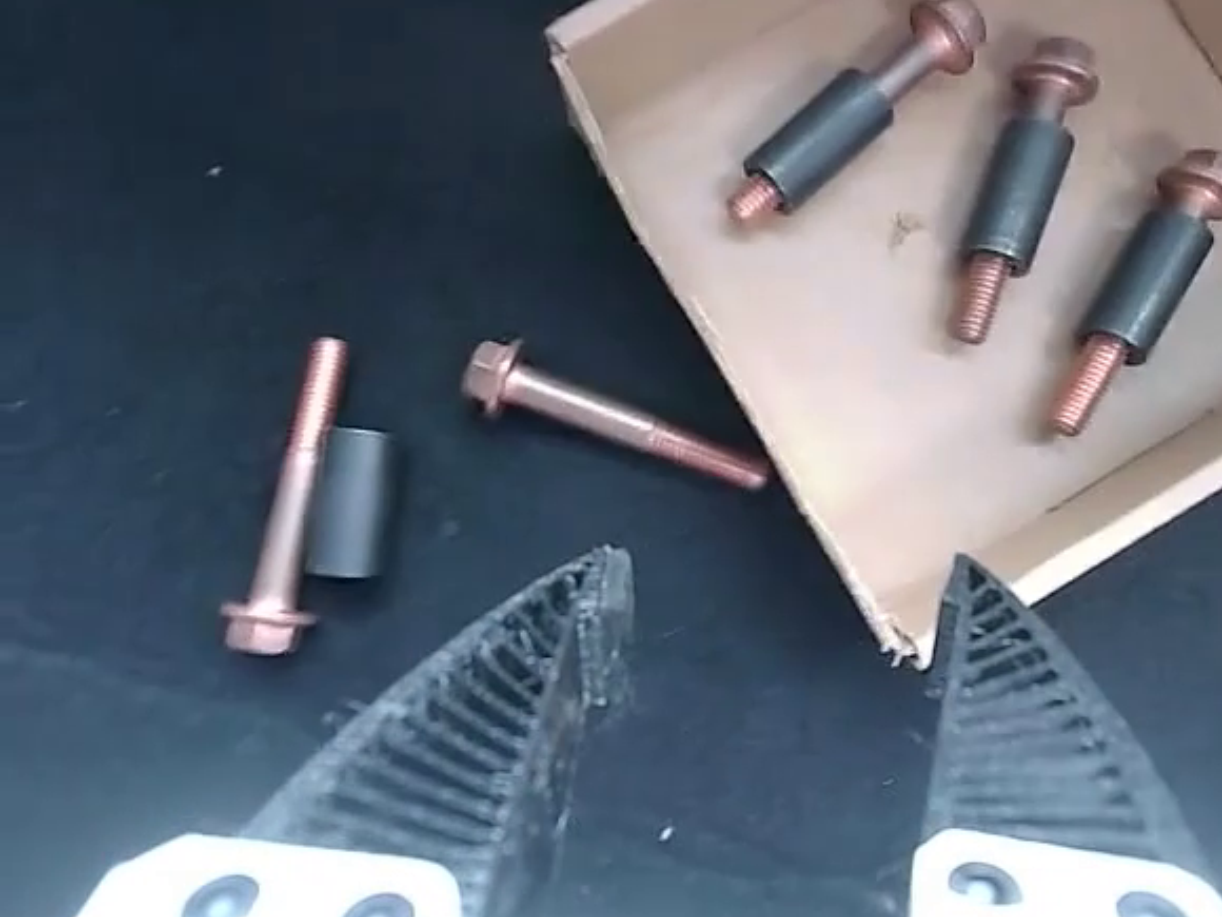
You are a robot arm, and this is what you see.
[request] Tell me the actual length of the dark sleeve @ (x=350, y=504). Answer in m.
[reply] I'd guess 0.035 m.
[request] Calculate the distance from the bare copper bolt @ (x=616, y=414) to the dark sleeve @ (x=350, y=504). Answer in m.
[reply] 0.064 m
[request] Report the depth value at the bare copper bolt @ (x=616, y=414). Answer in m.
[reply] Roughly 0.227 m.
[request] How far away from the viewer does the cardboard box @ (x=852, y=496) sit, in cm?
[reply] Roughly 23.0 cm.
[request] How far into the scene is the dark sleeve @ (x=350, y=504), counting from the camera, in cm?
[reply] Around 21.7 cm.
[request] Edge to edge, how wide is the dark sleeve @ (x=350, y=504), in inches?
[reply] I'd say 0.6 in.
